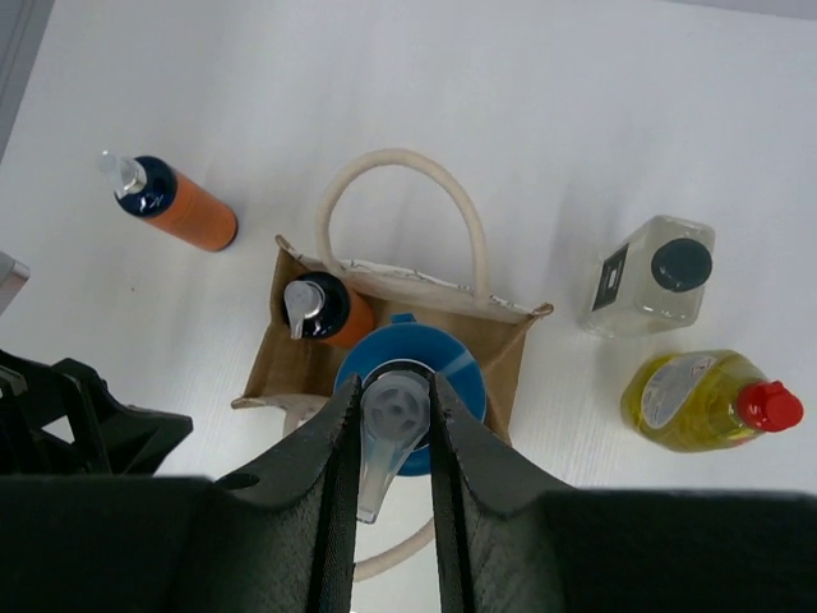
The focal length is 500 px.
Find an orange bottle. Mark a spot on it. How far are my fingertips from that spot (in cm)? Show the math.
Where the fingertips would meet: pixel (395, 378), depth ≈ 14.9 cm
Orange bottle: pixel (155, 192), depth ≈ 42.3 cm
Forward = object depth − fingertip depth = 42.3 − 14.9 = 27.4 cm
Right of the fingertips ≈ -21.2 cm
Down from the fingertips ≈ -12.1 cm
Distance = √(forward² + right² + down²) = √(27.4² + (-21.2)² + (-12.1)²) = 36.7 cm
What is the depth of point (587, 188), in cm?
52.6
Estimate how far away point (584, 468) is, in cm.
49.1
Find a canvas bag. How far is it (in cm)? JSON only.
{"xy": [294, 373], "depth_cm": 46.0}
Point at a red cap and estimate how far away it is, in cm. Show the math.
Position in the image: (767, 408)
Edge pixels: (770, 383), (770, 431)
Size in the image = 431 − 383 = 48 px
True size ≈ 2.8 cm
Distance = focal length × true size ÷ size in the image = 500 × 2.8 ÷ 48 = 29.2 cm
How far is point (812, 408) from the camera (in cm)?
47.6
